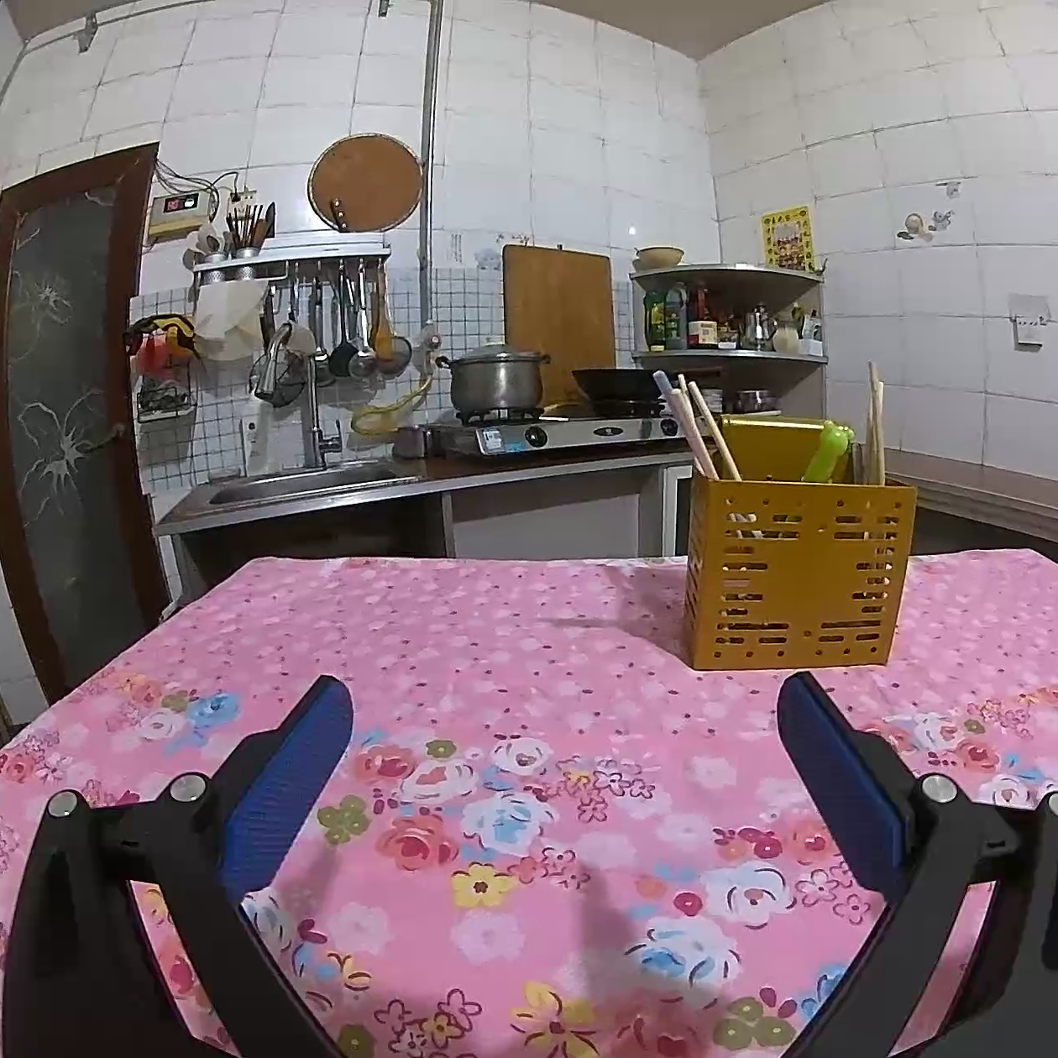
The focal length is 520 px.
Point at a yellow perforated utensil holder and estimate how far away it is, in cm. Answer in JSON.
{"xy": [799, 572], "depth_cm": 31.3}
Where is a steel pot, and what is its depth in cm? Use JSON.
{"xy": [497, 380], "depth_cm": 127.0}
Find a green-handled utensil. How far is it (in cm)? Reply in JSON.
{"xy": [829, 452], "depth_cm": 35.7}
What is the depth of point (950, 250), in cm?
116.0
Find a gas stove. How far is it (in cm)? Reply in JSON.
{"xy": [563, 433], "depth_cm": 125.6}
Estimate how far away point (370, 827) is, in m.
0.198
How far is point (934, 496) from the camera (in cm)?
97.2
